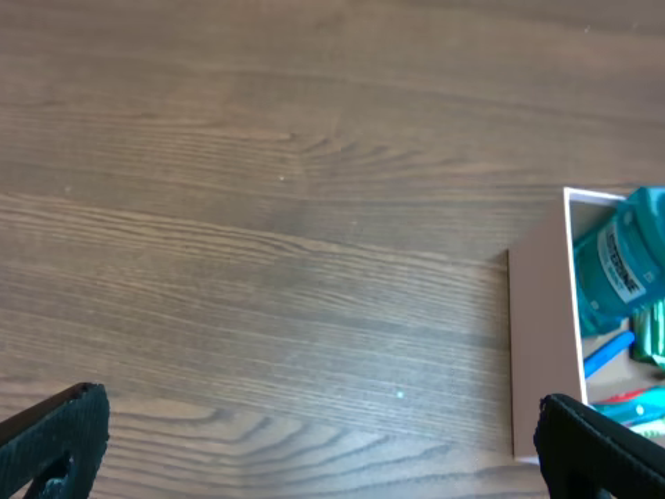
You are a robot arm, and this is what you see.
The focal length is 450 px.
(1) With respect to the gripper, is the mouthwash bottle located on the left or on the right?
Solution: right
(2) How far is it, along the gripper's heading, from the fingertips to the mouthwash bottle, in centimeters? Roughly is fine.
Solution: around 18 cm
